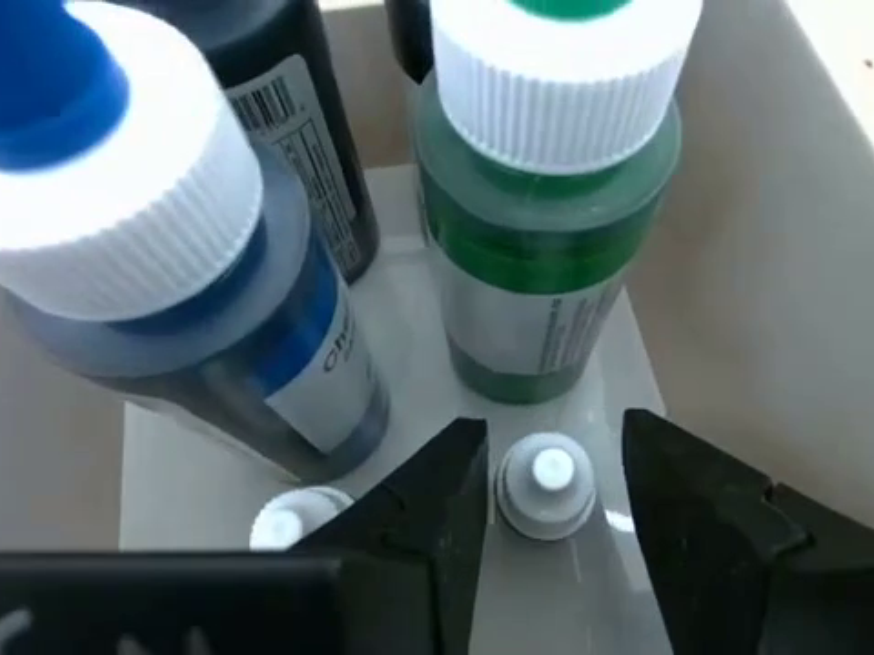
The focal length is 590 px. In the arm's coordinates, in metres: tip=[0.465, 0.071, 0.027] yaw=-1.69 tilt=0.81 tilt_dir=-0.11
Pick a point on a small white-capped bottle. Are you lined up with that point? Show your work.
Small white-capped bottle: pixel (548, 490)
Spot straight below the gripper: (555, 434)
Error right in the picture ≈ -0.001 m
Error up in the picture ≈ -0.011 m
Picture right, in the arm's axes = (cos(yaw), sin(yaw)) = (cos(-1.69), sin(-1.69)) = (-0.119, -0.993)
Picture up, in the arm's axes = (-sin(yaw), cos(yaw)) = (0.993, -0.119)
Move = error right · picture right + error up · picture up = -0.001 · (-0.119, -0.993) + (-0.011) · (0.993, -0.119) = (-0.011, 0.002) m
Target = tip + move = (0.465, 0.071) + (-0.011, 0.002) = (0.454, 0.073) m
Distance to move = √((-0.011)² + 0.002²) = 0.011 m
Lined up (within 0.02 m)? 0.011 < 0.02, so yes
